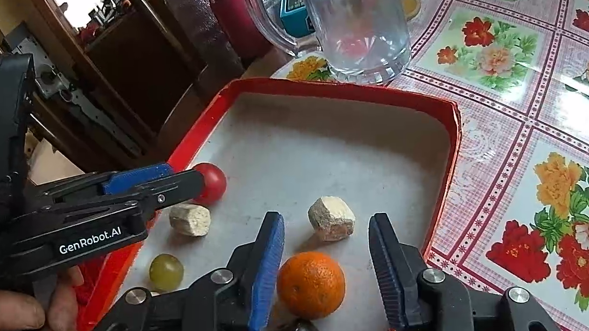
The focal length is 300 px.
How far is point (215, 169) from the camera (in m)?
0.21
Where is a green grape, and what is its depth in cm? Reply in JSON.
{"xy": [165, 272], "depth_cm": 17.1}
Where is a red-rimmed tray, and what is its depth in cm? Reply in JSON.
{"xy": [339, 91], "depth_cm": 21.8}
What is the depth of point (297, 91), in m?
0.24
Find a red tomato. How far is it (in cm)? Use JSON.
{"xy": [211, 182], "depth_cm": 20.6}
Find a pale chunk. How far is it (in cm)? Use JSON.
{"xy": [331, 218], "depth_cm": 15.7}
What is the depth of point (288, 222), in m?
0.19
